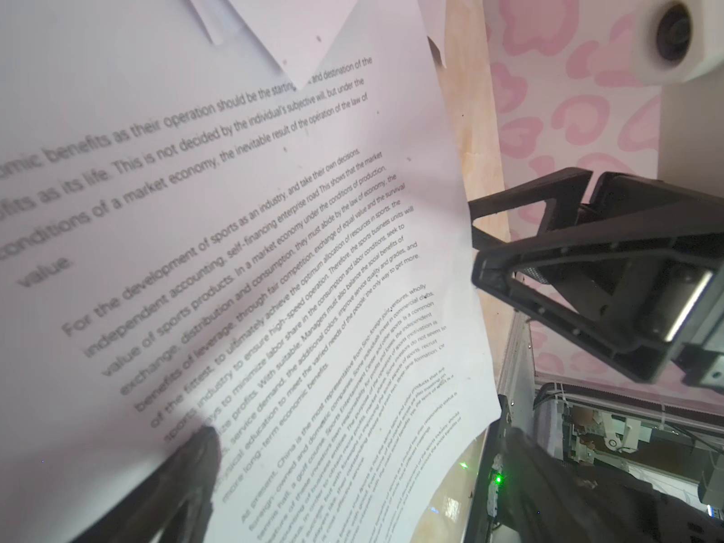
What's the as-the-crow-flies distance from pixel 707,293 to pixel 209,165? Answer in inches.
Approximately 6.7 inches.
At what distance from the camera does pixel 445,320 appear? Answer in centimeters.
Somewhere near 22.1 centimeters.
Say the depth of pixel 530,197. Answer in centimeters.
About 17.2 centimeters from the camera.
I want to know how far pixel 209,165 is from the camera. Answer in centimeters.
That's 8.8 centimeters.
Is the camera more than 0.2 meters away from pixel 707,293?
no
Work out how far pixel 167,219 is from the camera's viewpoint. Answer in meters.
I'd estimate 0.080 meters.
